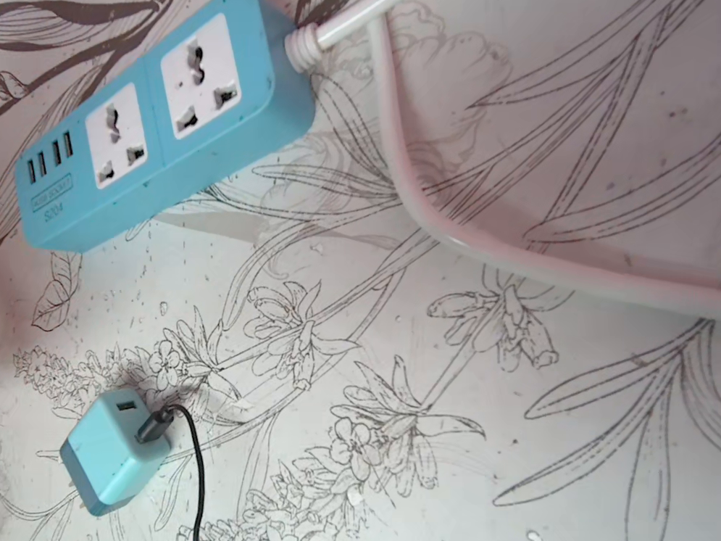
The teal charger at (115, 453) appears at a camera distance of 7.9in.
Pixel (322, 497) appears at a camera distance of 7.6in.
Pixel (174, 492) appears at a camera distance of 8.7in.
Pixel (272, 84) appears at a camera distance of 7.0in.
